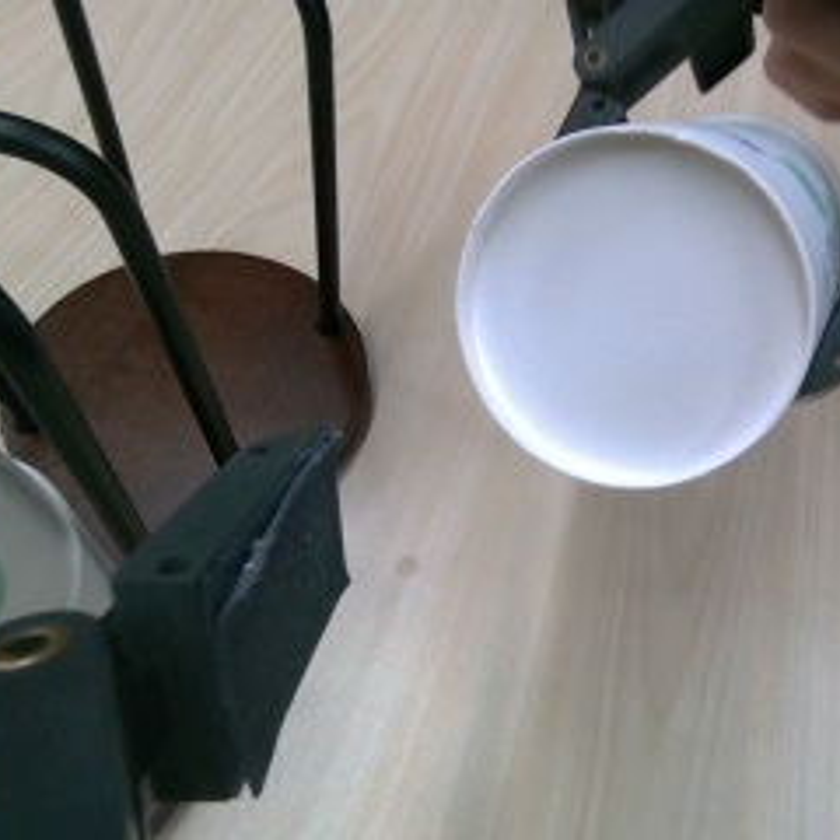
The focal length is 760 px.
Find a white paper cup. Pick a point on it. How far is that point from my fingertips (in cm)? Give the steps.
Where the fingertips would meet: at (593, 470), depth ≈ 11.4 cm
White paper cup: at (656, 257), depth ≈ 10.8 cm
Ahead = object depth - fingertip depth = 10.8 - 11.4 = -0.6 cm
Right of the fingertips ≈ 0.8 cm
Down from the fingertips ≈ -3.1 cm
Straight-line distance = sqrt(ahead^2 + right^2 + down^2) = sqrt((-0.6)^2 + 0.8^2 + (-3.1)^2) = 3.3 cm
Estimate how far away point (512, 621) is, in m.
0.216
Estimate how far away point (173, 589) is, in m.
0.063
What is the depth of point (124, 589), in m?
0.063
